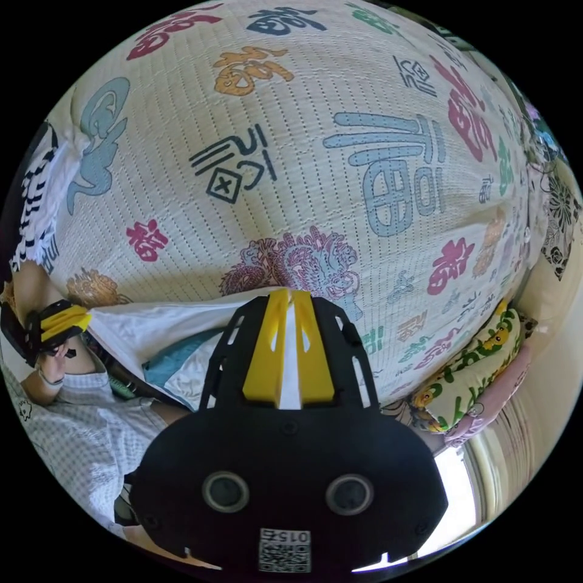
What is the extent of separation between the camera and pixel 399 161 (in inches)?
5.36

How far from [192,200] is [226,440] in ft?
0.58

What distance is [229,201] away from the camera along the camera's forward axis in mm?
139

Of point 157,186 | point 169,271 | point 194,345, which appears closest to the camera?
point 157,186

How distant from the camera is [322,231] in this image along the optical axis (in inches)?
6.80

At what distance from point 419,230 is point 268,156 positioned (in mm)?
214

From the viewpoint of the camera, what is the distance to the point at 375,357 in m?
0.35

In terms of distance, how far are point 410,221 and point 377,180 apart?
7.6 cm

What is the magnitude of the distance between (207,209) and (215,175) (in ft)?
0.11

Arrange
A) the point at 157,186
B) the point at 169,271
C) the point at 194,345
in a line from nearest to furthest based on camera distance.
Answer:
the point at 157,186 < the point at 169,271 < the point at 194,345

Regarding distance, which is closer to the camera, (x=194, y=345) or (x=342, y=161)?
(x=342, y=161)

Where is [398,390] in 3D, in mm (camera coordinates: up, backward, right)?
(-416, -599, 464)

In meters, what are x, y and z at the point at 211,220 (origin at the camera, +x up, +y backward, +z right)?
(0.072, -0.145, -0.079)

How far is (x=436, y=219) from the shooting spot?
184mm

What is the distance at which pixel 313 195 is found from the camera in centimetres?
15.0

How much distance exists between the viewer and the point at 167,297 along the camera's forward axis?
0.590 feet

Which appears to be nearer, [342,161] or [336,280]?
[342,161]

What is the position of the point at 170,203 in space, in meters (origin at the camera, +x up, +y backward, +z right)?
(0.089, -0.125, -0.118)

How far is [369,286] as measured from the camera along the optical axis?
9.00 inches

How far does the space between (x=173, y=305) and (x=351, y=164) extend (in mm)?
252

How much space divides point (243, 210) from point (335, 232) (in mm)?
99

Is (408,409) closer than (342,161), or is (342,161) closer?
(342,161)

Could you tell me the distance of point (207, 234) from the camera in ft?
0.50
